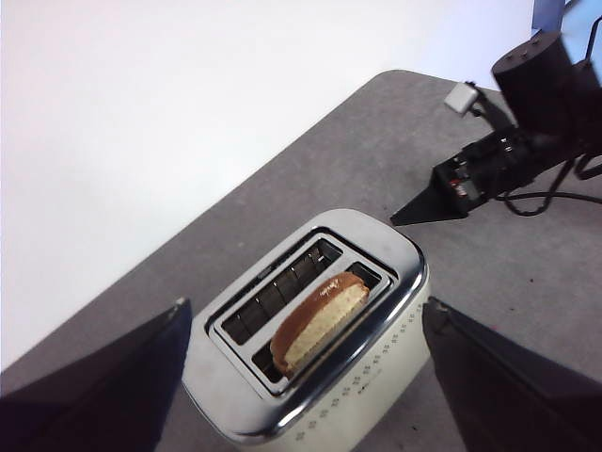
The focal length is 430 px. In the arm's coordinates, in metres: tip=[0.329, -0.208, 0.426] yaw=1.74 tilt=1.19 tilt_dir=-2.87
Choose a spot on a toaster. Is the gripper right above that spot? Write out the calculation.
Toaster: at (323, 409)
Spot straight below the gripper: below the picture
Error right in the picture ~ -0.053 m
Error up in the picture ~ 0.082 m
Picture right, in the arm's axes = (cos(yaw), sin(yaw)) = (cos(1.74), sin(1.74)) = (-0.168, 0.986)
Picture up, in the arm's axes = (-sin(yaw), cos(yaw)) = (-0.986, -0.168)
Move = error right * picture right + error up * picture up = -0.053 * (-0.168, 0.986) + 0.082 * (-0.986, -0.168) = (-0.072, -0.066) m
New position = tip + move = (0.329, -0.208) + (-0.072, -0.066) = (0.257, -0.274) m
Length of the move = sqrt((-0.072)**2 + (-0.066)**2) = 0.098 m
Lined up (within 0.02 m)? 0.098 >= 0.02, so no
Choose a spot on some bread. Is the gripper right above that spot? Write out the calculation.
Bread: at (326, 310)
Spot straight below the gripper: below the picture
Error right in the picture ~ -0.033 m
Error up in the picture ~ 0.135 m
Picture right, in the arm's axes = (cos(yaw), sin(yaw)) = (cos(1.74), sin(1.74)) = (-0.168, 0.986)
Picture up, in the arm's axes = (-sin(yaw), cos(yaw)) = (-0.986, -0.168)
Move = error right * picture right + error up * picture up = -0.033 * (-0.168, 0.986) + 0.135 * (-0.986, -0.168) = (-0.128, -0.055) m
New position = tip + move = (0.329, -0.208) + (-0.128, -0.055) = (0.201, -0.263) m
Length of the move = sqrt((-0.128)**2 + (-0.055)**2) = 0.139 m
Lined up (within 0.02 m)? 0.139 >= 0.02, so no
